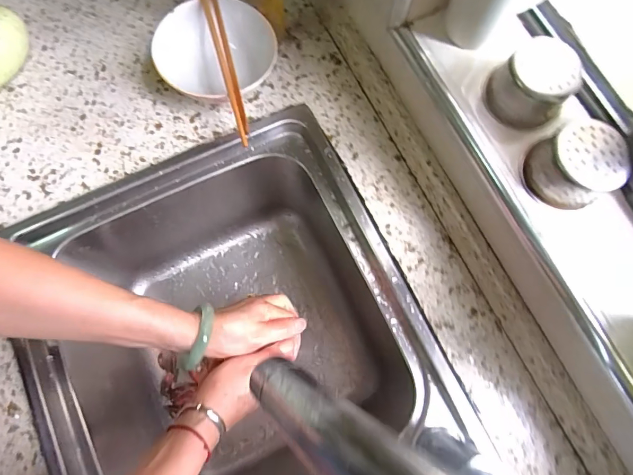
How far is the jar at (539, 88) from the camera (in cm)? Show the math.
Endpoints: (496, 119), (573, 49)
Real size ≈ 9.3 cm
Size in pixels = √((573 - 496)² + (119 - 49)²) = 104 px
Focal length ≈ 400 px
Depth = focal length × real size / size in pixels = 400 × 9.3 / 104 = 35.8 cm
